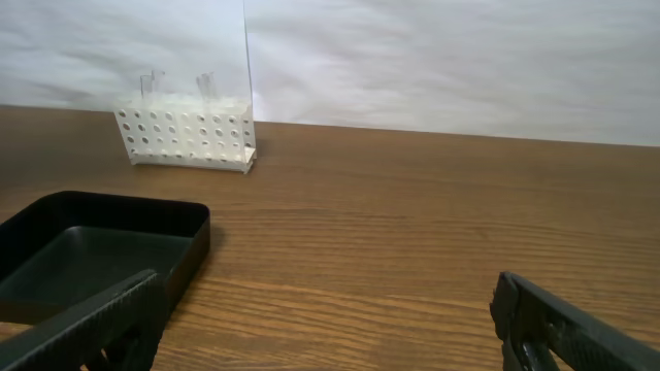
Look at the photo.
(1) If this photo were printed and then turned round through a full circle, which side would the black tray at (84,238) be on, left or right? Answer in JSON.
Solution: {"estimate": "left"}
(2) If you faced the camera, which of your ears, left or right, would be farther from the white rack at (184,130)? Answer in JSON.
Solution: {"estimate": "left"}
